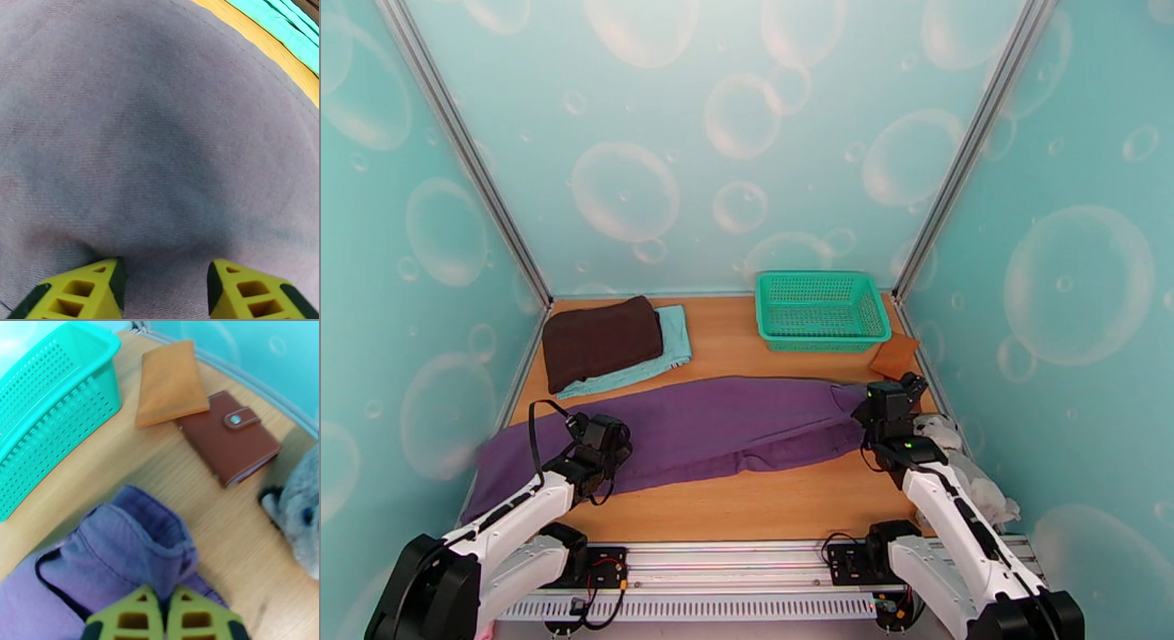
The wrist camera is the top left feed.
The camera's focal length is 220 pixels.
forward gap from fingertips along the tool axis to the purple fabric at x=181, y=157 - 1.3 inches.
